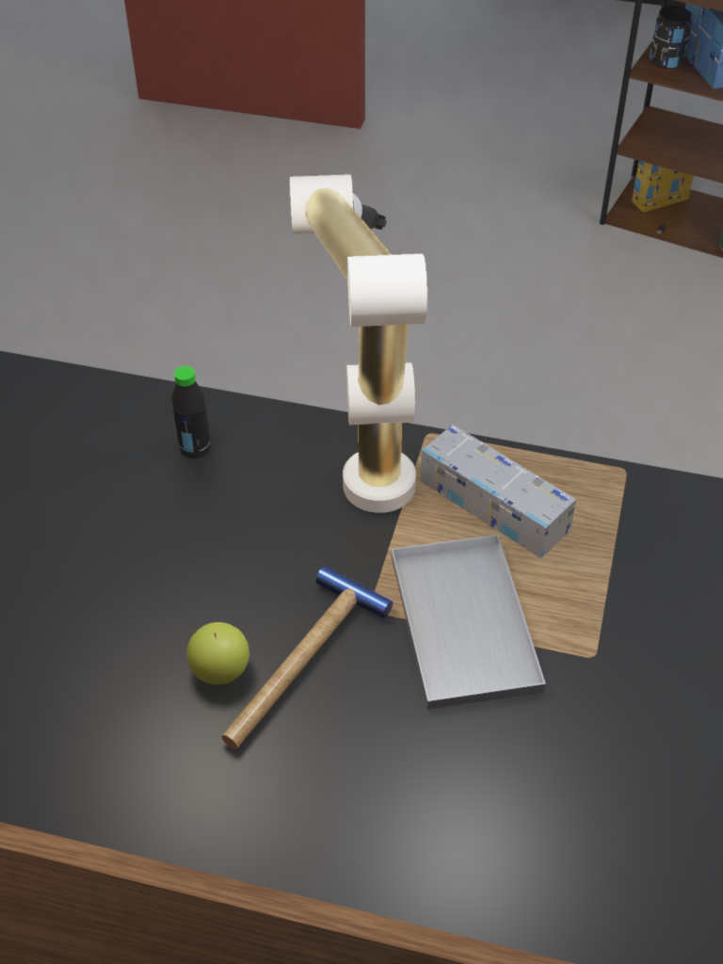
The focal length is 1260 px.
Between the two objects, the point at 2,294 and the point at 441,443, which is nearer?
the point at 441,443

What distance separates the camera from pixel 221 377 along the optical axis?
10.242 ft

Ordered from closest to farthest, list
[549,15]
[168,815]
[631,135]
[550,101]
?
[168,815]
[631,135]
[550,101]
[549,15]

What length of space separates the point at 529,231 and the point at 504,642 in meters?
2.07

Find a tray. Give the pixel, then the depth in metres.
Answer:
(465,622), 1.714 metres

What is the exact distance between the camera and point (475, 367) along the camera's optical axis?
3142 mm

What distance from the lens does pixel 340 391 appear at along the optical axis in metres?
3.09

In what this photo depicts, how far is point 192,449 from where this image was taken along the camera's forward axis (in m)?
1.92

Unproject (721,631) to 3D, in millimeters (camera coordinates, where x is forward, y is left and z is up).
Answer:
(1708, -489, -203)

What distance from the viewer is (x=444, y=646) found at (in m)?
1.69

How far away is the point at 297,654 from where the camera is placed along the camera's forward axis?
165.2cm

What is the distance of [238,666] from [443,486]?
17.20 inches

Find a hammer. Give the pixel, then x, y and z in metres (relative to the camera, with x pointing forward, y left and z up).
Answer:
(307,649), at (1.660, 0.071, -0.220)

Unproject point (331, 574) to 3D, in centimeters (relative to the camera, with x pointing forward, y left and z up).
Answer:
(174.2, 4.1, -12.8)

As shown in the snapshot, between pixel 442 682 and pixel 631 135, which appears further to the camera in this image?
pixel 631 135

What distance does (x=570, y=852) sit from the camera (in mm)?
1490

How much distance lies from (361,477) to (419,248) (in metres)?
1.76

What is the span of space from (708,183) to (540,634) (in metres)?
2.39

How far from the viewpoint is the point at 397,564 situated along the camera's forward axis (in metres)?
1.78
